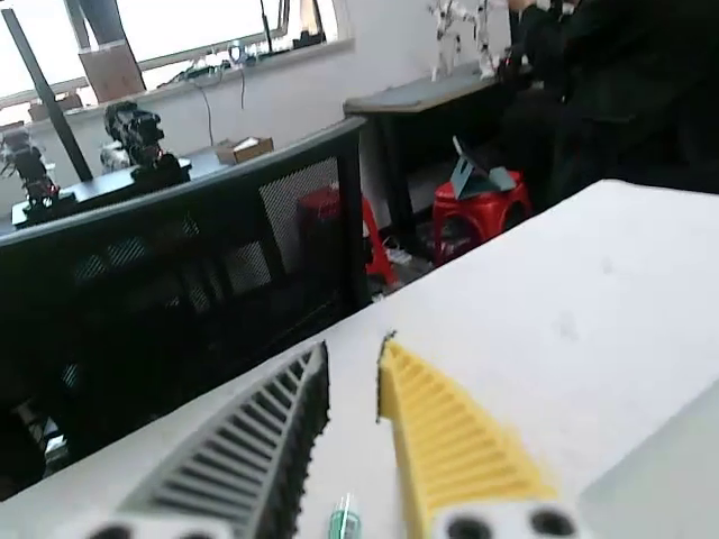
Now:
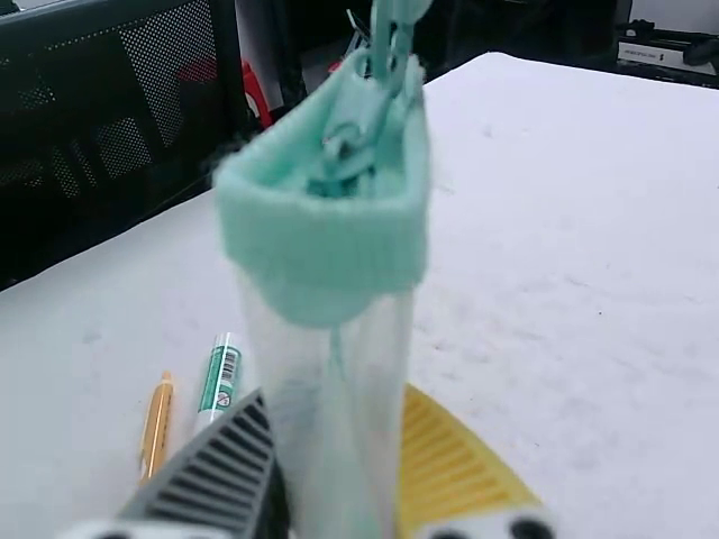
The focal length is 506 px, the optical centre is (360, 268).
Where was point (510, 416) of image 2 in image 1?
out of view
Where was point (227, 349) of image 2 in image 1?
[347, 515]
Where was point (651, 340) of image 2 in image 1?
out of view
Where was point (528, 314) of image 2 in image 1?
[689, 494]
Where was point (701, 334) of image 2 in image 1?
out of view
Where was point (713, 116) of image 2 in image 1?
out of view
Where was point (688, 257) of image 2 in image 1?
out of view
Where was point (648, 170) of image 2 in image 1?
out of view
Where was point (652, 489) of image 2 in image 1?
out of view
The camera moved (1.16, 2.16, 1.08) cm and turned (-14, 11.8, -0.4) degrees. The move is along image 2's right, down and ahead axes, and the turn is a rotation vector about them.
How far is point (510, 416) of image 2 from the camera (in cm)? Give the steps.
Match in image 1: out of view, so can't triangulate
Estimated depth ~ 27.3 cm
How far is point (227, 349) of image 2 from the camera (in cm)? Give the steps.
Match in image 1: (347, 515)
Lens distortion: small
Corrected for the turn = (347, 515) rotated by (14, -11.8, 0.4) degrees = (244, 379)
Parallax in y = 379 - 349 = 30 px
Pixels from centre = 379 - 268 = 111 px
Depth = (focal length * move down - pixels from centre * move ahead) / parallax = (506 * 2.16 - 111 * 1.08) / 30 = (1092.96 - 119.88) / 30 = 973.08 / 30 = 32.4 cm
